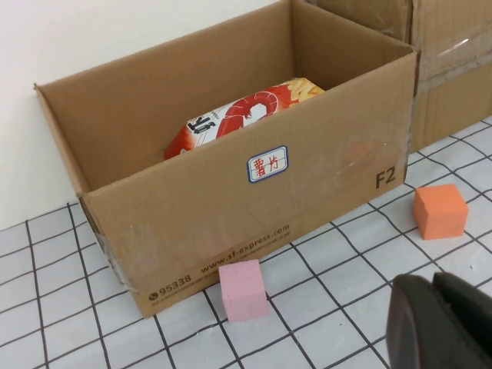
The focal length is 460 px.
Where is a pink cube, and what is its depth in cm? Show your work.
Pixel: (241, 280)
Edge pixels: (237, 262), (248, 318)
Size in the image = sqrt((248 - 237)**2 + (318 - 262)**2) = 57 px
Real size ~ 4.8 cm
Distance from the camera = focal length * real size / size in the image = 460 * 4.8 / 57 = 38.7 cm
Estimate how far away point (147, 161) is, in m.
0.558
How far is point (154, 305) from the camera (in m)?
0.410
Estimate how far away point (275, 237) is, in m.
0.440
